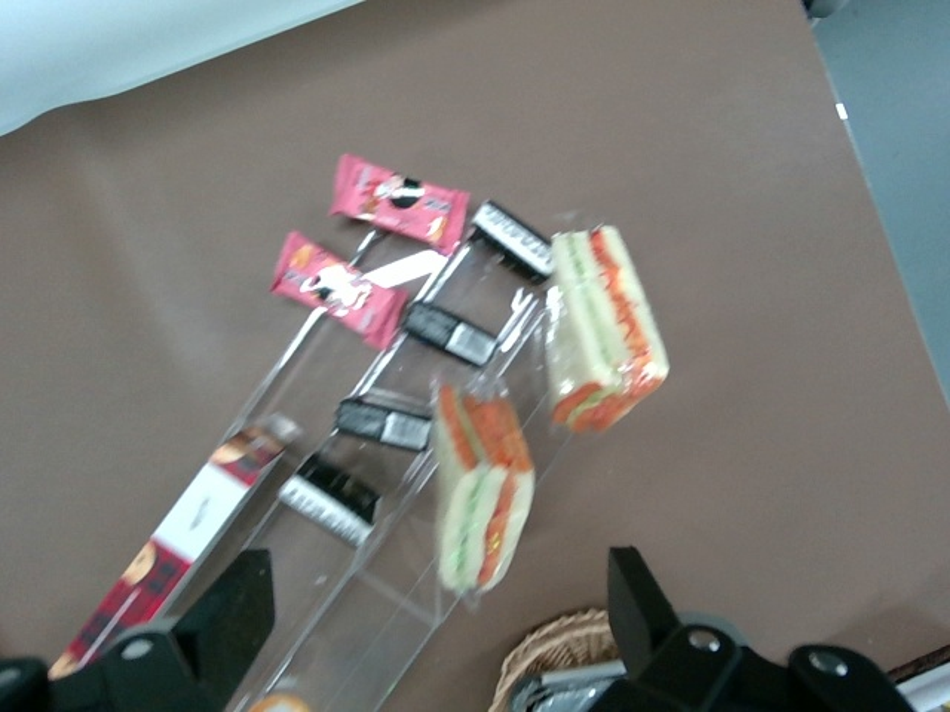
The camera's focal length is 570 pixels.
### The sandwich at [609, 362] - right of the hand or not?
Yes.

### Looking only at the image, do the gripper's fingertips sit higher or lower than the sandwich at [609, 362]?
Lower.

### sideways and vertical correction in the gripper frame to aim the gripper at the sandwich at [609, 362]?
Right 8.3cm, then up 2.7cm.

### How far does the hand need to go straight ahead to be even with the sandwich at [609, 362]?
18.4cm.

